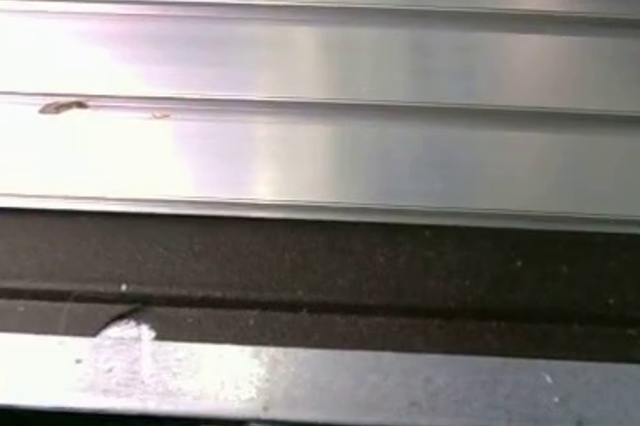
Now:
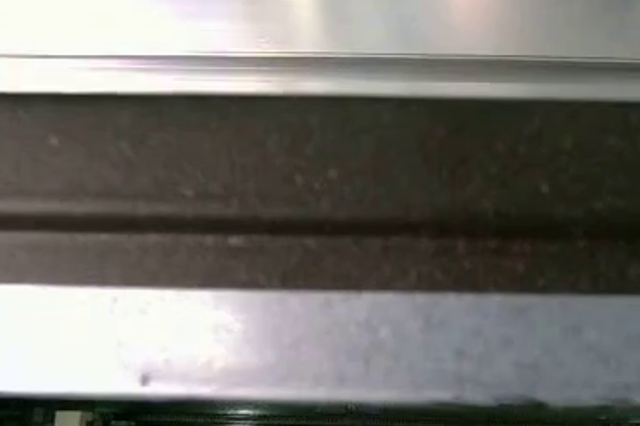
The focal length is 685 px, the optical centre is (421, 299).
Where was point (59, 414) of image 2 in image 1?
out of view
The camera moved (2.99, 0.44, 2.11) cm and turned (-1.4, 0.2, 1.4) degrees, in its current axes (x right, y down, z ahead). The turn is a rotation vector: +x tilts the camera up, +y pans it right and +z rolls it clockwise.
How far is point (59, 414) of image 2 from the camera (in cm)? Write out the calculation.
Match in image 1: out of view, so can't triangulate
Estimated depth ≈ 17.0 cm
